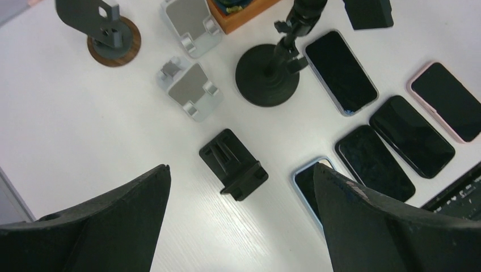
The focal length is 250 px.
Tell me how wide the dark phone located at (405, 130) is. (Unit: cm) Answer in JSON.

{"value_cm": 7.6}

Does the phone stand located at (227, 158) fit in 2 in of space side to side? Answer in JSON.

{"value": false}

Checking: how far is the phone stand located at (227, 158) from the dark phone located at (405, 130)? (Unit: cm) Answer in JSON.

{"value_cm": 31.6}

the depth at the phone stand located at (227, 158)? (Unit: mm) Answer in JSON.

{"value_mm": 373}

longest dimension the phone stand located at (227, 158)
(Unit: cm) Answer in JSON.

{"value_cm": 11.1}

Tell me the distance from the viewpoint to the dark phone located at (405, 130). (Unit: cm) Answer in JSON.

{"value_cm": 42.7}

